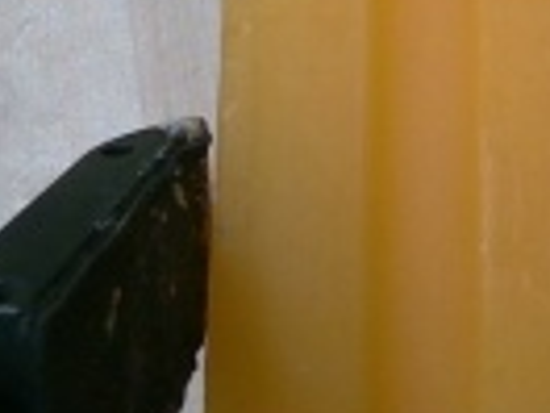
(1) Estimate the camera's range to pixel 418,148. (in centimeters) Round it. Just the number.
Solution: 8
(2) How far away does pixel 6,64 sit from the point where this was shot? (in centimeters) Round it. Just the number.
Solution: 19
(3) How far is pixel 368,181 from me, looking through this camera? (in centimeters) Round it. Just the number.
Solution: 8
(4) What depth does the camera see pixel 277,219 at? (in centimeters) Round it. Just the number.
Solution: 8
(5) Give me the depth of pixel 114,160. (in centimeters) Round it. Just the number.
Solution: 9
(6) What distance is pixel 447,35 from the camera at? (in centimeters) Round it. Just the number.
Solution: 8
